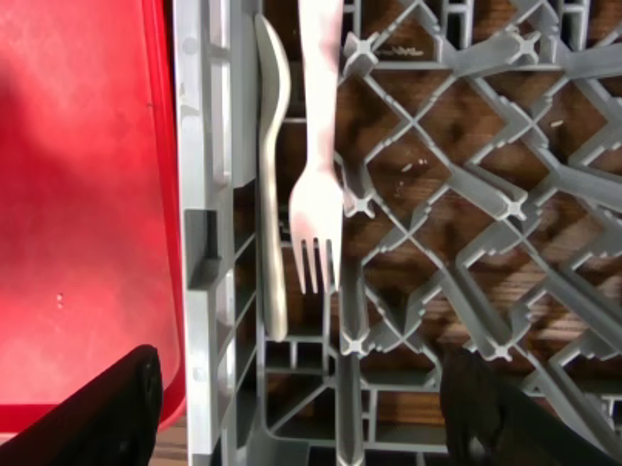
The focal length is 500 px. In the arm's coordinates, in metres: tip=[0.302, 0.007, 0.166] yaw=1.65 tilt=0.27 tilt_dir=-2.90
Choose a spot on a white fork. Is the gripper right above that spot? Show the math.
White fork: pixel (317, 193)
Where the gripper would land: (315, 216)
Gap right in the picture ≈ 0.001 m
Gap up in the picture ≈ 0.011 m
Picture right, in the arm's axes = (cos(yaw), sin(yaw)) = (cos(1.65), sin(1.65)) = (-0.079, 0.997)
Picture up, in the arm's axes = (-sin(yaw), cos(yaw)) = (-0.997, -0.079)
Move = gap right × picture right + gap up × picture up = 0.001 × (-0.079, 0.997) + 0.011 × (-0.997, -0.079) = (-0.011, 0.000) m
Goal = tip + move = (0.302, 0.007) + (-0.011, 0.000) = (0.291, 0.007) m
Distance to move = √((-0.011)² + 0.000²) = 0.011 m
Lined up (within 0.02 m)? 0.011 < 0.02, so yes
